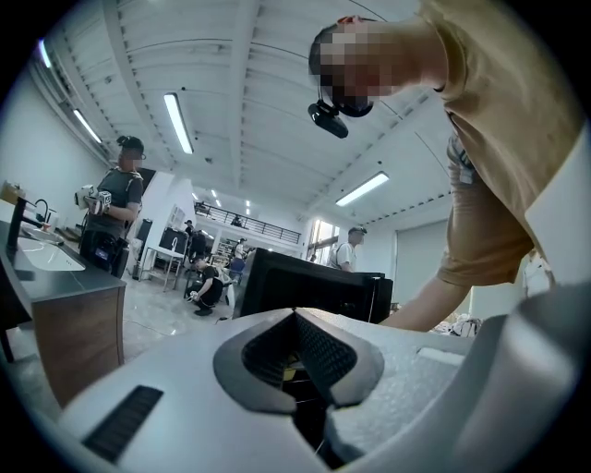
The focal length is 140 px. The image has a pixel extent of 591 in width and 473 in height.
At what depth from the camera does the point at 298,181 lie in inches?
116.80

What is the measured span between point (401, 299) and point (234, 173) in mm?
4907

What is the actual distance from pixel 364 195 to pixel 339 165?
103.3 centimetres

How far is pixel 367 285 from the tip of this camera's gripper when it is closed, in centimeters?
38.5

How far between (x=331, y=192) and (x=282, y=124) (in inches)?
66.64

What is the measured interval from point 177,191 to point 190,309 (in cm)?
281.1

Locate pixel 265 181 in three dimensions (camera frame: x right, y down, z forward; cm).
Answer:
(-70.4, -130.2, 318.8)

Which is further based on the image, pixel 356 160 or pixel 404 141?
pixel 356 160

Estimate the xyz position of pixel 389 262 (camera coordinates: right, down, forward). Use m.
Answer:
(2.433, 0.703, 3.166)

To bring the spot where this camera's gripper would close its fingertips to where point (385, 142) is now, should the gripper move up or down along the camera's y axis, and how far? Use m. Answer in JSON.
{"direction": "up", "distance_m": 1.295}

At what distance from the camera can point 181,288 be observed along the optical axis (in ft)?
8.35

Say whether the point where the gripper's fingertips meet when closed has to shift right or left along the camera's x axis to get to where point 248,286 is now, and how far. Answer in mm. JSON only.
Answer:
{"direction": "left", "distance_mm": 106}

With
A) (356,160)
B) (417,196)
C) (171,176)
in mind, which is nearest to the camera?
(356,160)

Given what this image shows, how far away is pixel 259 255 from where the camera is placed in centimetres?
29.7

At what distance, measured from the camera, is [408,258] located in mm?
2906

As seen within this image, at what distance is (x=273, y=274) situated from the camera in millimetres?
307

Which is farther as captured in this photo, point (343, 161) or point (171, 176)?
point (171, 176)

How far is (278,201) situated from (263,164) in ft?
3.71

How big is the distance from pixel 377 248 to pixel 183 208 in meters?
6.49

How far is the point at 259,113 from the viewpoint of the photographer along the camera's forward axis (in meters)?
1.55

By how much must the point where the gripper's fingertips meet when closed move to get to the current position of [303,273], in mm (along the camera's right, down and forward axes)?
(12, 39, 217)

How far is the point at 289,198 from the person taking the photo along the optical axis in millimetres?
3672

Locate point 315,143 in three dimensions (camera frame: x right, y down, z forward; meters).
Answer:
(0.320, -1.438, 1.936)

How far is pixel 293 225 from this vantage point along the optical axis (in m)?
5.18

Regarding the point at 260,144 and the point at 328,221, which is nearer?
the point at 260,144

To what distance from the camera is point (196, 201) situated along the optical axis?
16.256 ft

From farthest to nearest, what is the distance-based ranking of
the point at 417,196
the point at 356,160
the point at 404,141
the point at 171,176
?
1. the point at 171,176
2. the point at 417,196
3. the point at 356,160
4. the point at 404,141
